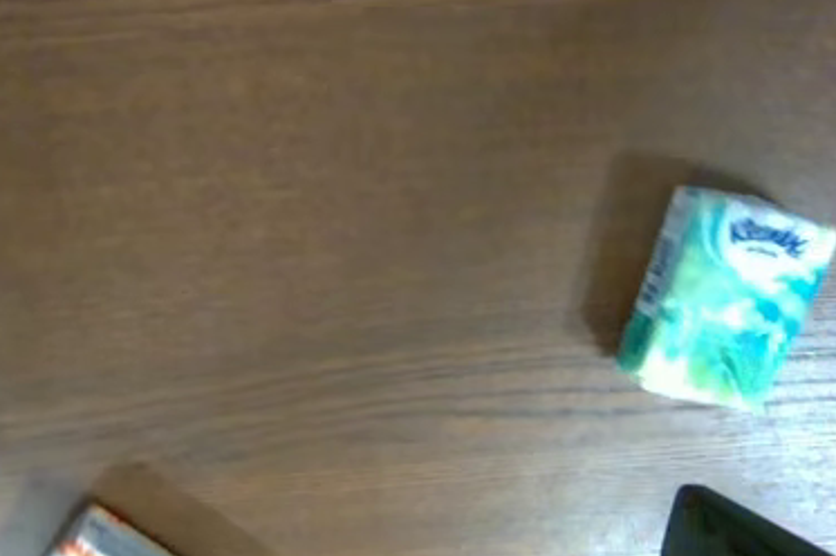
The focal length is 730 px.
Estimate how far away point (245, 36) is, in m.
0.257
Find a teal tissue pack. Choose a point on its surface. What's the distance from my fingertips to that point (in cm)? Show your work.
Where the fingertips would meet: pixel (306, 530), depth ≈ 9.5 cm
Teal tissue pack: pixel (742, 256), depth ≈ 25.3 cm
Ahead = object depth - fingertip depth = 25.3 - 9.5 = 15.8 cm
Right of the fingertips ≈ 15.1 cm
Down from the fingertips ≈ -3.9 cm
Straight-line distance = √(ahead² + right² + down²) = √(15.8² + 15.1² + (-3.9)²) = 22.2 cm
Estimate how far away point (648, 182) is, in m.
0.275
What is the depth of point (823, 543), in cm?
32.1
